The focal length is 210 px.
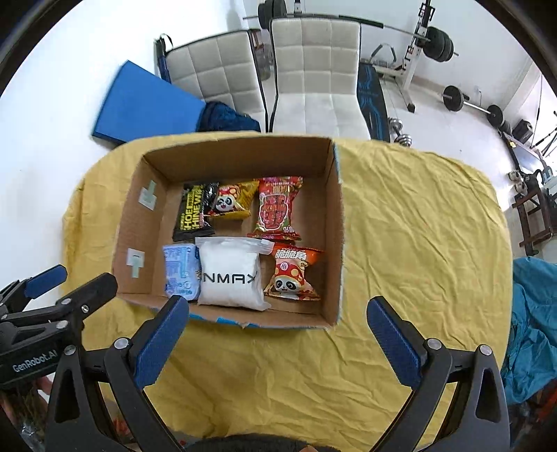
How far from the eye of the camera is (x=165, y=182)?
40.2 cm

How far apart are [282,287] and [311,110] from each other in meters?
0.876

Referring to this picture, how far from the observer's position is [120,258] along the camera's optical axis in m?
0.289

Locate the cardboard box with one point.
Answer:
[332, 223]

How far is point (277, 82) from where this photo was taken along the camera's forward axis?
33.82 inches

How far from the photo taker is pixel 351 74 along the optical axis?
2.532 ft

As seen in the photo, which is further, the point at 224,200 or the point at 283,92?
the point at 283,92

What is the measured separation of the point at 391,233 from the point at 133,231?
46.0 cm

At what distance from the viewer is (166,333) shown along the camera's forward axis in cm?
8.5

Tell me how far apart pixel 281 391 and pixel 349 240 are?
28.4 centimetres

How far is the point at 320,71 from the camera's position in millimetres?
792

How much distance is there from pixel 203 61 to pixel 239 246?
0.835 metres

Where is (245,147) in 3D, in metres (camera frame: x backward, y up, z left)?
(-0.322, 0.139, 0.051)

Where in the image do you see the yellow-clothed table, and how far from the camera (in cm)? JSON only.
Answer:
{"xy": [400, 226], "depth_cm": 35.4}

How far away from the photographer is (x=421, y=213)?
0.356 meters

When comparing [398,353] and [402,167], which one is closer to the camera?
[398,353]

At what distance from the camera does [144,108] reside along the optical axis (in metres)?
0.544

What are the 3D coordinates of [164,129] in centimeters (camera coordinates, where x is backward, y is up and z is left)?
(-65.0, 38.9, 41.5)

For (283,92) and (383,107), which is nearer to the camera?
(283,92)
